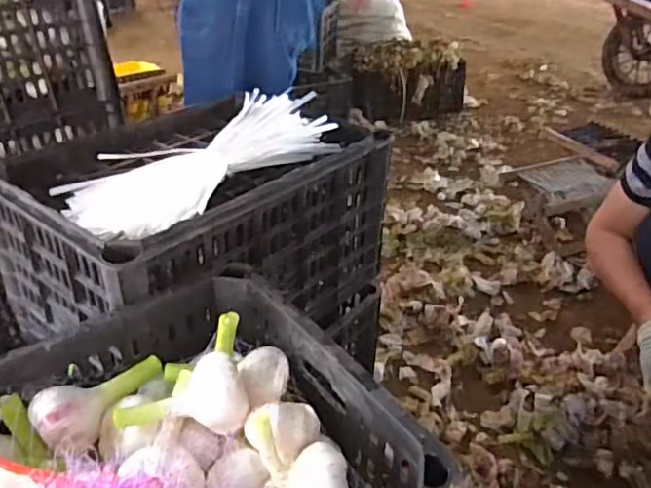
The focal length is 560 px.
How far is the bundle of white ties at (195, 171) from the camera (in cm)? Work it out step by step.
Opposite edges: (72, 222), (326, 116)
Real size ≈ 31.9 cm
Size in the image = √((326 - 72)² + (222 - 116)²) = 275 px
Distance from the camera = focal length · real size / size in the image = 560 · 31.9 / 275 = 65.0 cm
